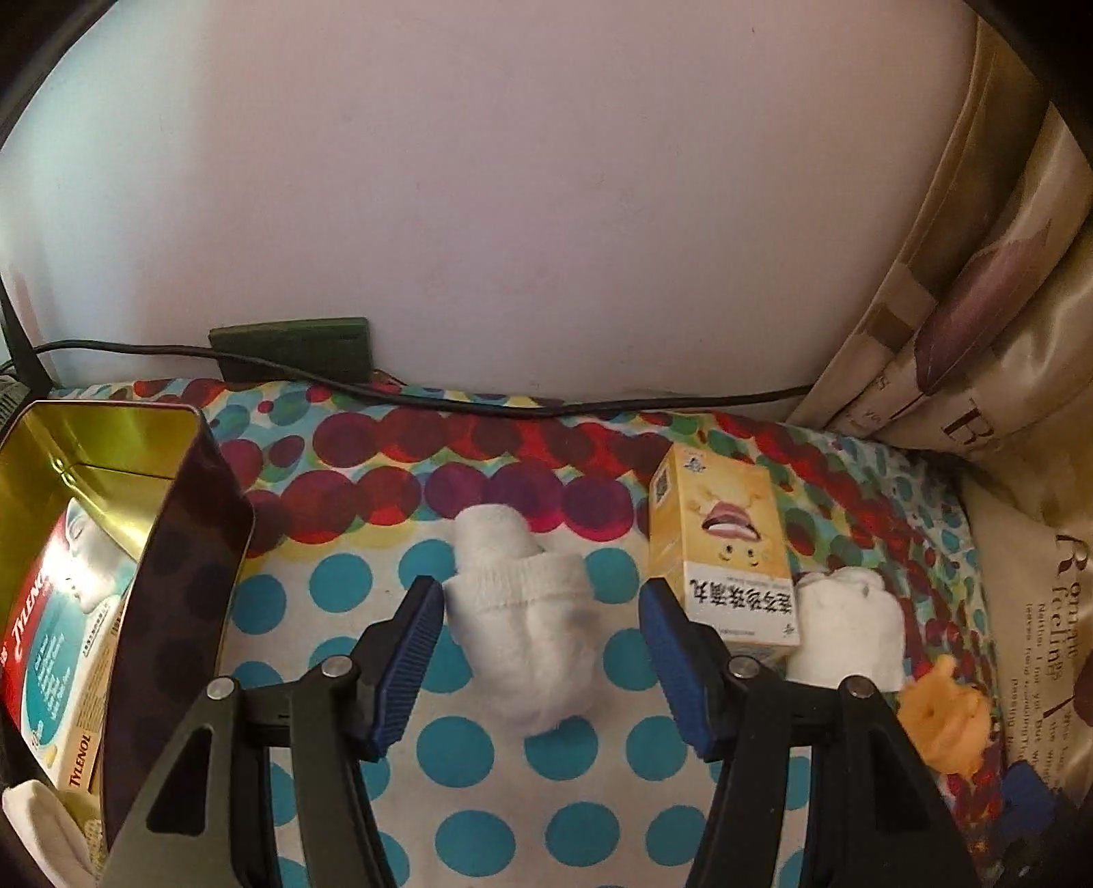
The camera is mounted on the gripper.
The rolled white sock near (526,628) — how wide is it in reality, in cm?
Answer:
4.1
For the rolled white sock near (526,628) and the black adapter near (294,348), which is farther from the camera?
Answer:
black adapter
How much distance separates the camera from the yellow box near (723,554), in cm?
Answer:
13.7
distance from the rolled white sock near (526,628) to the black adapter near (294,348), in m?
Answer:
0.180
